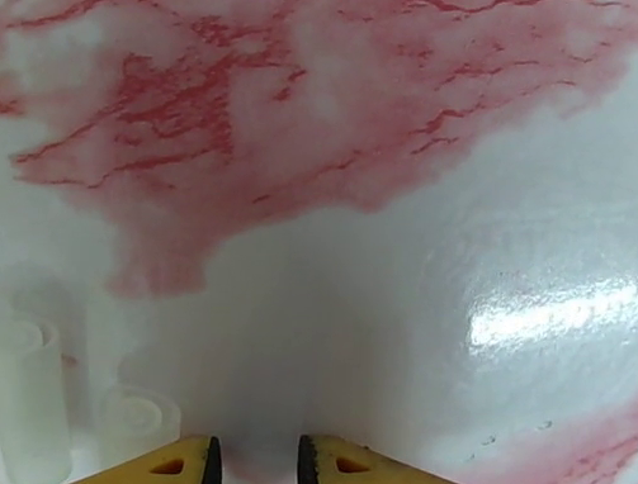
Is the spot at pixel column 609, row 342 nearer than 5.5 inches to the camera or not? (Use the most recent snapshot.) Yep.
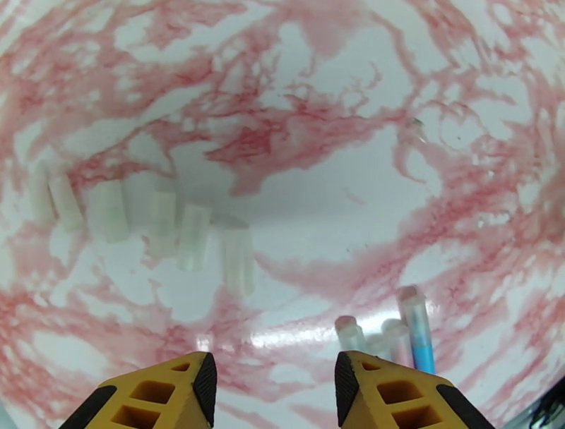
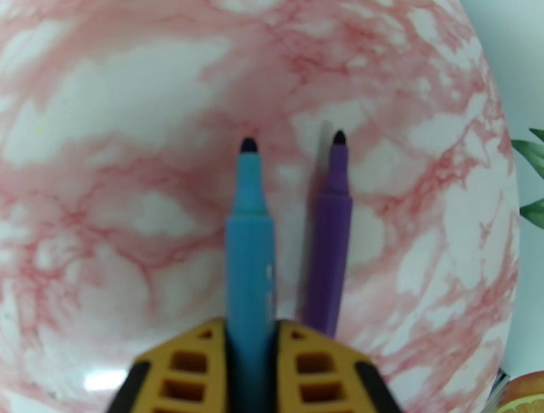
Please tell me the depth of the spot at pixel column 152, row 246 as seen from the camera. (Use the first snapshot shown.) ~3.2 inches.
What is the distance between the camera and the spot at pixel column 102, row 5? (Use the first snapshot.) ~2.6 inches.
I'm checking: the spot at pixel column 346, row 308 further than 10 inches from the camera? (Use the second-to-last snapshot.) Nope.
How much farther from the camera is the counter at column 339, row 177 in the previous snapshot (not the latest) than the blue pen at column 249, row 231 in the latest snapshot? 3.6 inches.
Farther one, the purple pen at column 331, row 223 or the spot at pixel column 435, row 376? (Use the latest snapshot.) The spot at pixel column 435, row 376.
